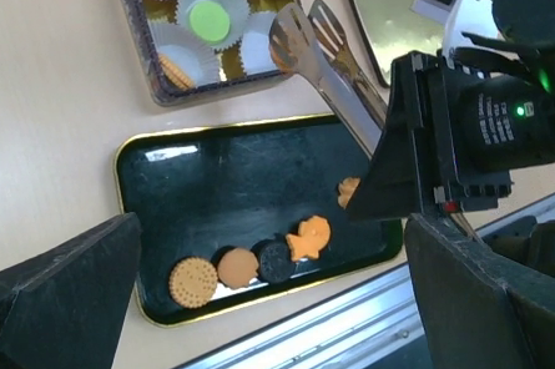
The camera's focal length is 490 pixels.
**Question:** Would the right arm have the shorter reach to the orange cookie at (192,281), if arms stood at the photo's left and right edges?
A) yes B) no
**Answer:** B

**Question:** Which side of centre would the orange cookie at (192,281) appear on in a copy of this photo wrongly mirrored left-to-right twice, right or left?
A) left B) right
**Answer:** A

